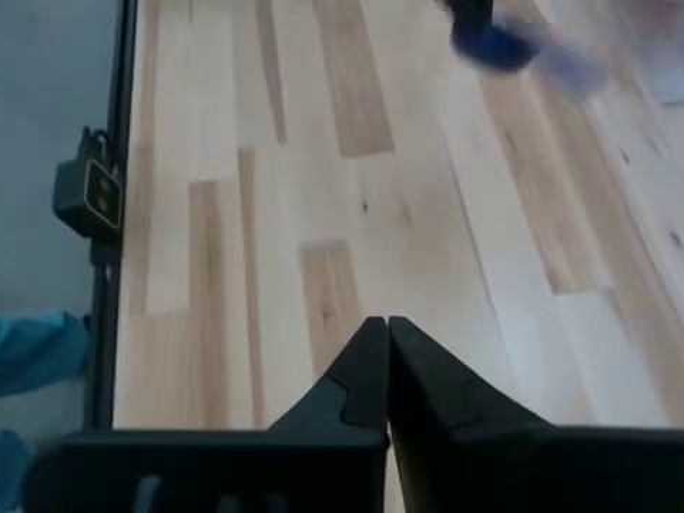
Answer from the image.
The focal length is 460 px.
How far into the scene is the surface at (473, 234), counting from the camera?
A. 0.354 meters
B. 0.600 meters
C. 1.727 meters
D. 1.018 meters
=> A.
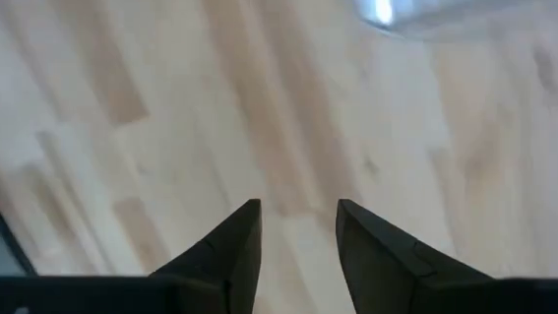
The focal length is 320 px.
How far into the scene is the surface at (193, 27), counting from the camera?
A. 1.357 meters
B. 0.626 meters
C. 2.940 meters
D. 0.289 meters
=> D.
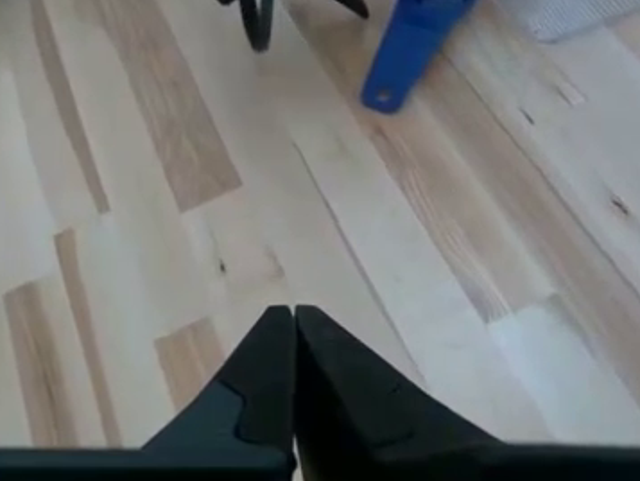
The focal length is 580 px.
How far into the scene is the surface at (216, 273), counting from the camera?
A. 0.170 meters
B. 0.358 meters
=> B.
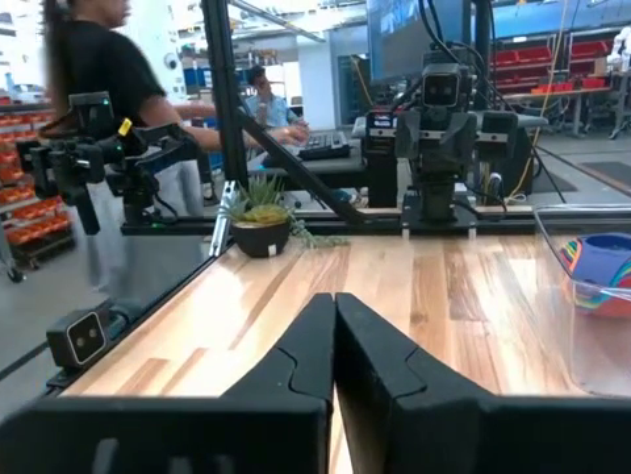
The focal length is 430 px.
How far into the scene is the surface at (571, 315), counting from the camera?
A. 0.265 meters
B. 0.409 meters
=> B.
